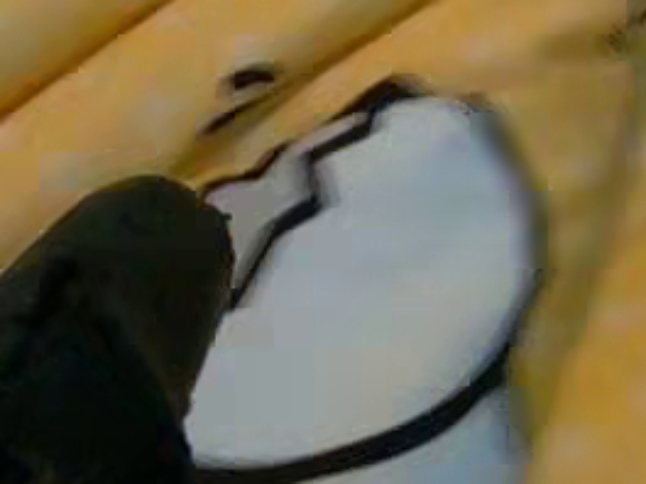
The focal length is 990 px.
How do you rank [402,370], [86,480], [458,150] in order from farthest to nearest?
[458,150]
[402,370]
[86,480]

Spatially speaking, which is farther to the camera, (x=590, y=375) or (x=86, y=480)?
(x=590, y=375)

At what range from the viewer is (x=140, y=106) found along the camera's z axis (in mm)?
243

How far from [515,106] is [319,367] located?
0.080 m

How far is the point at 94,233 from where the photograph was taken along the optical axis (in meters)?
0.089

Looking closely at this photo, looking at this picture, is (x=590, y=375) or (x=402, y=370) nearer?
(x=402, y=370)

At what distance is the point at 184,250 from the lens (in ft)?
0.320

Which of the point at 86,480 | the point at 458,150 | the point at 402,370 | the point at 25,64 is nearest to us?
the point at 86,480

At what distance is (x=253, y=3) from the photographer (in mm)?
253

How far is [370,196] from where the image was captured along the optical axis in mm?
220

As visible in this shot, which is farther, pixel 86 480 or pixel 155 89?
pixel 155 89

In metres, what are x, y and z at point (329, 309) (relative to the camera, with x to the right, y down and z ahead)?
(0.002, 0.014, 0.206)

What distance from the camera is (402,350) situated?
199 mm

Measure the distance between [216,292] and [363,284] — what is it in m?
0.106

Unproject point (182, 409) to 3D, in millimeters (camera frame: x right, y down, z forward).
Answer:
(-12, 14, 91)

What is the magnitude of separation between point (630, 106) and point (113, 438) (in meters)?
0.225

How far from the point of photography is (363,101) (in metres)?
0.237

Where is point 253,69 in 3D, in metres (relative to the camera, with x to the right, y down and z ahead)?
(-0.017, -0.042, 0.245)

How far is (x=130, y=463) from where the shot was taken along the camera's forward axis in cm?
8.2

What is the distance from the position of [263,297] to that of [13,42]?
10.3cm

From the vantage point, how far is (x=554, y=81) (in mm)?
240

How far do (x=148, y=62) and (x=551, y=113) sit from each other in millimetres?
99

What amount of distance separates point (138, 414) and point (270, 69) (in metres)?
0.172
